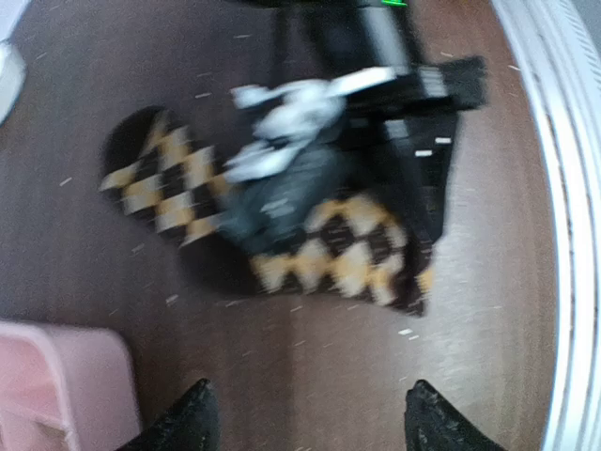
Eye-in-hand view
How far forward, along the gripper's axis, is the pink tray at (68, 399) from the tips of the jaws?
9 millimetres.
From the jaws, how far left or right is the pink tray at (68, 399)?
Left: 130 millimetres.
What's the end-effector-frame vertical offset between the gripper's line and the pink tray at (68, 399)?
Down: 43 millimetres.
